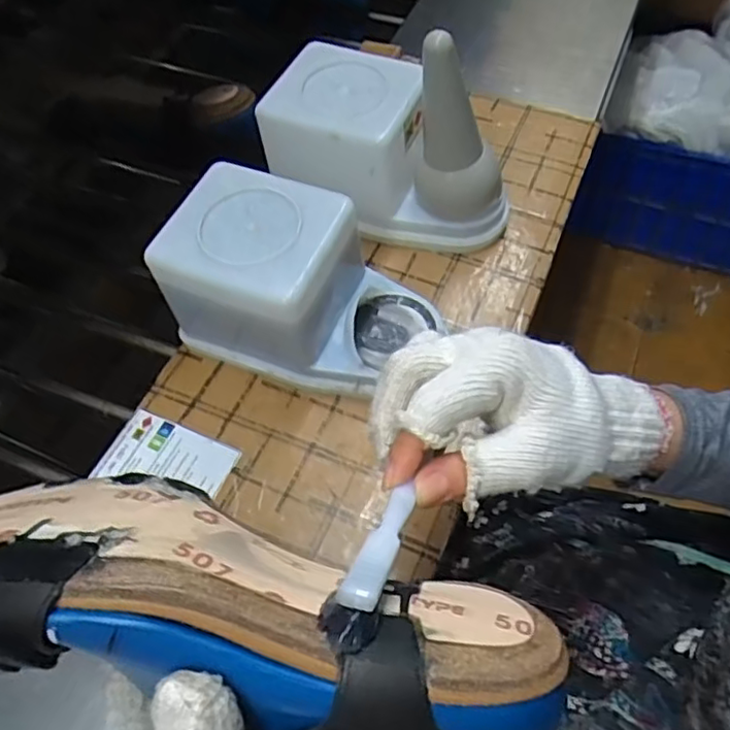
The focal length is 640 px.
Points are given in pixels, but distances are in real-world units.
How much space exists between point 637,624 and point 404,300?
25.3 centimetres

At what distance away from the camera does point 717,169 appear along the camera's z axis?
4.088 ft

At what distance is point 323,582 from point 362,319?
24.7 centimetres

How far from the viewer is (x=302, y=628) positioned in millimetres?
217

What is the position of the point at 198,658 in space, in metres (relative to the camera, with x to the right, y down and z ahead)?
(-0.052, 0.092, 0.209)

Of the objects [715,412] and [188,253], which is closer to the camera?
[715,412]

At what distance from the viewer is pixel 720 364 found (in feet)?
4.616

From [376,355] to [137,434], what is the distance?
0.174 metres

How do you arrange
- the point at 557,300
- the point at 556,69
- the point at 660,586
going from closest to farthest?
1. the point at 660,586
2. the point at 556,69
3. the point at 557,300

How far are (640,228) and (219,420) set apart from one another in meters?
1.296

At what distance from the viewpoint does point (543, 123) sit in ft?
1.943

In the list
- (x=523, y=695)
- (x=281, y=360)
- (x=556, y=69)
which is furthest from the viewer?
(x=556, y=69)

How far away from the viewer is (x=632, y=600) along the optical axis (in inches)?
15.28

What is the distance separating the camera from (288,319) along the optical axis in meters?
0.391

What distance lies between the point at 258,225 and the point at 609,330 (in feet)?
3.804

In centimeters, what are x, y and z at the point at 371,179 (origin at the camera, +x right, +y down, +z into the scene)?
(0.5, -13.9, 47.4)

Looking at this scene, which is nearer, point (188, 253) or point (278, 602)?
point (278, 602)

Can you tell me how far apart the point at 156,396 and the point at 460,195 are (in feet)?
0.884

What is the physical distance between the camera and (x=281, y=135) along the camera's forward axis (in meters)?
0.477

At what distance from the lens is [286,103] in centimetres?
46.4

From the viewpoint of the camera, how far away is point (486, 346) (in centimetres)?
28.6

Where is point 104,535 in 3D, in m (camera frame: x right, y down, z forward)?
(-0.087, 0.056, 0.222)
